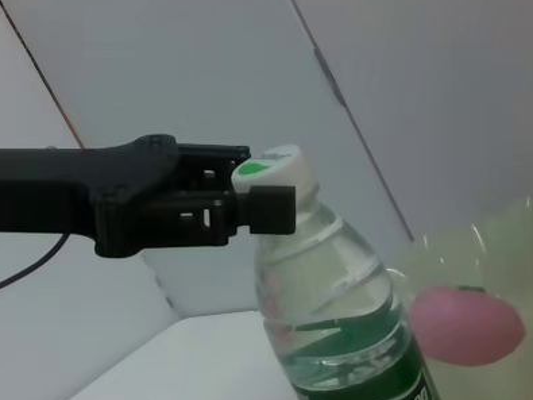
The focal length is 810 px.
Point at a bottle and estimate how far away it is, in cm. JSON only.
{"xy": [363, 393], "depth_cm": 36.0}
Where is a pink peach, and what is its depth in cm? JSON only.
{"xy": [468, 327], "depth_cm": 46.1}
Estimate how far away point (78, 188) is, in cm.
35.5
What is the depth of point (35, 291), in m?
0.914
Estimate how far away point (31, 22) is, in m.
0.900
